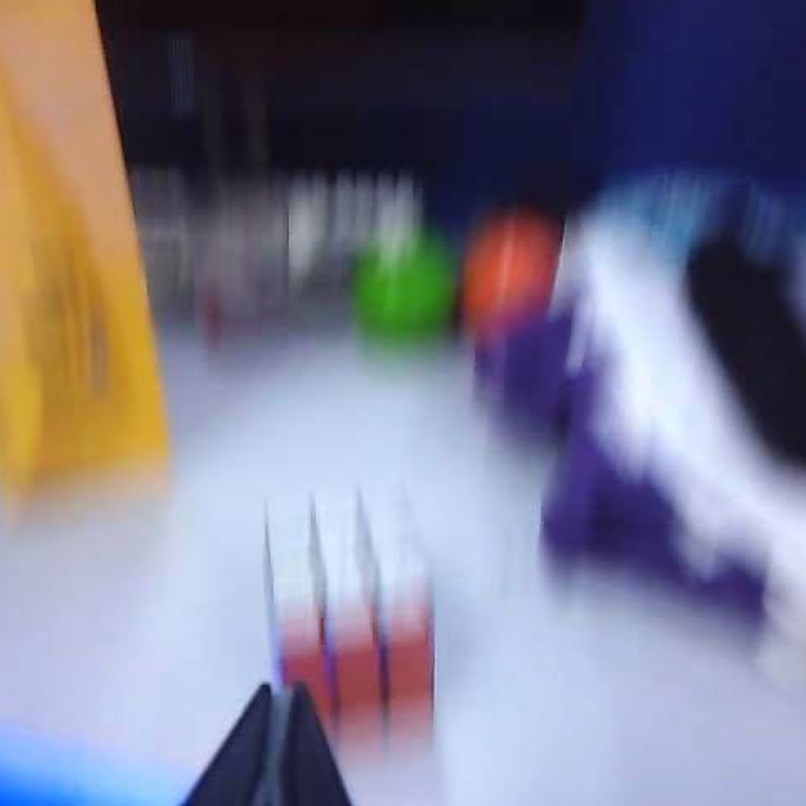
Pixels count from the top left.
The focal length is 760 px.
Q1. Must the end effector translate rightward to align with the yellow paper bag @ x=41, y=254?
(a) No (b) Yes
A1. a

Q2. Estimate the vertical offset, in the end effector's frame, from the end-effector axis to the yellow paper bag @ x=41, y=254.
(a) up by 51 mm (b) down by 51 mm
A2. b

